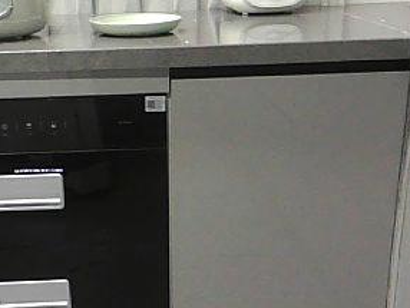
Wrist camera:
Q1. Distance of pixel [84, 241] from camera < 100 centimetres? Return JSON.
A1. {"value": false}

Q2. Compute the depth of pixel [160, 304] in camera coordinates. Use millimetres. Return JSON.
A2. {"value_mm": 1495}

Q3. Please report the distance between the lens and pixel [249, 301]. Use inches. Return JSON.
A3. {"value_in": 59.5}

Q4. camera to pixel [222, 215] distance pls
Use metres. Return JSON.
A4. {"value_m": 1.443}

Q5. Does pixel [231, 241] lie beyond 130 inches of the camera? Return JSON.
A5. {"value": false}

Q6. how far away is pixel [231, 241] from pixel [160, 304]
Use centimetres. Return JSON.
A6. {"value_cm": 20.7}

